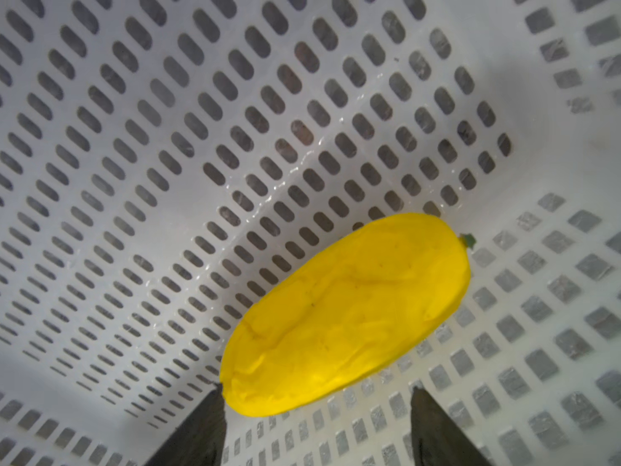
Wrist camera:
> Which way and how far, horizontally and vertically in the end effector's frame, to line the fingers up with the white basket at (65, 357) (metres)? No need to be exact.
left by 0.15 and down by 0.05
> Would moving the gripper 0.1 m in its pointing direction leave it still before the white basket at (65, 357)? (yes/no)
No.
